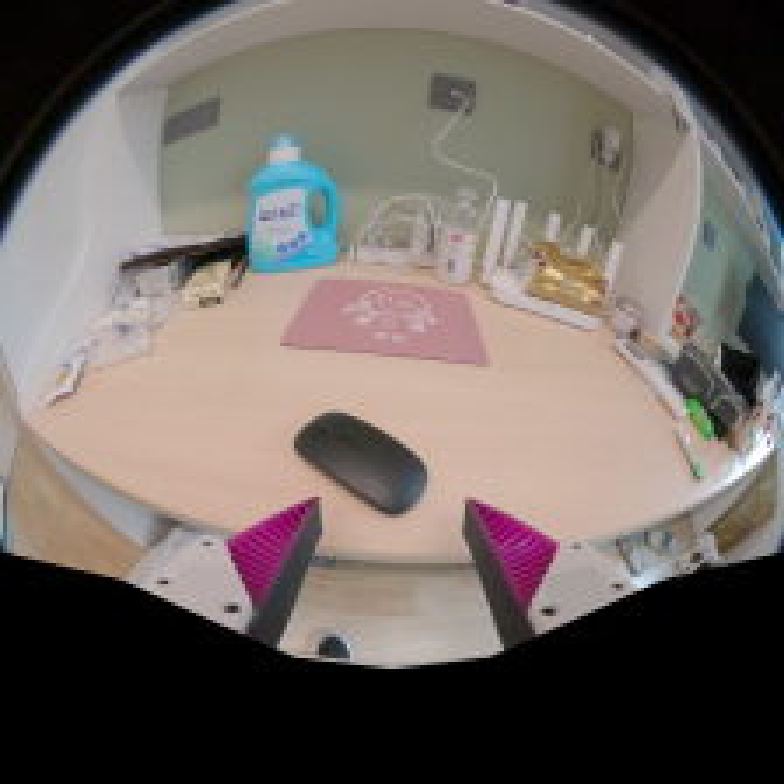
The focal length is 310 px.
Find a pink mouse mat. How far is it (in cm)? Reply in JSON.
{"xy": [386, 323], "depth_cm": 41.0}
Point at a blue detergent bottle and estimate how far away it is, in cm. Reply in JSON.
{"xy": [295, 208], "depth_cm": 45.2}
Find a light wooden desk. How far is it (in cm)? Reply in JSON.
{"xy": [211, 421], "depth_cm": 25.9}
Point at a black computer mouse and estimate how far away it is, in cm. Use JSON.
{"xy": [358, 460], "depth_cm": 22.5}
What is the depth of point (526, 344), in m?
0.41
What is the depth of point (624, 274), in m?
0.53
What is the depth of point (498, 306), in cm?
49.6
